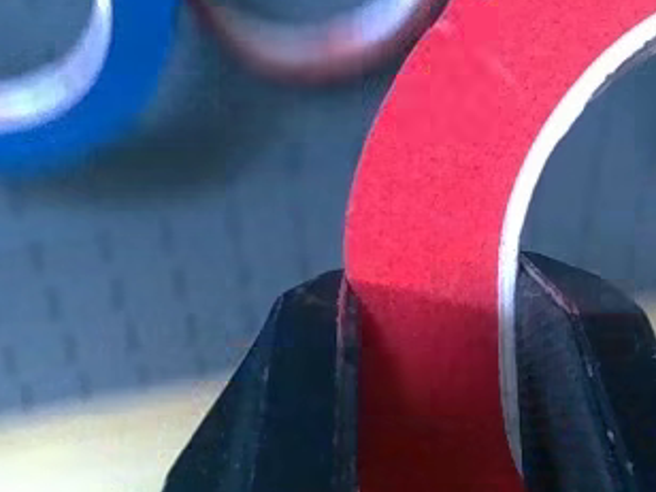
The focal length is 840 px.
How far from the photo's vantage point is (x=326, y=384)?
0.072m

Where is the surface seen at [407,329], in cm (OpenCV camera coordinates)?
(0.9, 0.9, 9.2)

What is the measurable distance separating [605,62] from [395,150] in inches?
1.04

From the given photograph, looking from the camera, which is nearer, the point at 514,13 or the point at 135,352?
the point at 514,13

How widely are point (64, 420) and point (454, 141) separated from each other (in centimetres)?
31.6

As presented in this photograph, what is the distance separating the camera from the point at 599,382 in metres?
0.070

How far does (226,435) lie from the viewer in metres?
0.071

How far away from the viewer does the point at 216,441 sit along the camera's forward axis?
0.231 feet

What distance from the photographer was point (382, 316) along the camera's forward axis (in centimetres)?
9.3

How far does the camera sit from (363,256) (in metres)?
0.094

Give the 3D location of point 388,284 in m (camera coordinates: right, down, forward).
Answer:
(0.007, 0.004, 0.093)

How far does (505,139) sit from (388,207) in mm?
15

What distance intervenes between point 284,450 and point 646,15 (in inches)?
2.60

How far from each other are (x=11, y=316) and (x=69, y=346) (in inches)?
1.05

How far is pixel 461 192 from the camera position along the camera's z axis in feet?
0.308

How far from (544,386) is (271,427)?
29 millimetres

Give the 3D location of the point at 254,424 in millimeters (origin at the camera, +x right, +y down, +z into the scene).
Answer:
(-6, 15, 70)

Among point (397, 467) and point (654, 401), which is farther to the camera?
point (397, 467)

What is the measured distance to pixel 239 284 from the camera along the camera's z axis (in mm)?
347

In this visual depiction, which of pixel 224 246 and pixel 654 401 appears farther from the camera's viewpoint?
pixel 224 246

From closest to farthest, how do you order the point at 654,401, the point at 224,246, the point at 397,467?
the point at 654,401, the point at 397,467, the point at 224,246

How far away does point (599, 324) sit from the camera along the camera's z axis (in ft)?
0.256

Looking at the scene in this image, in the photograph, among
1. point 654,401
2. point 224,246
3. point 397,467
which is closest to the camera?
point 654,401
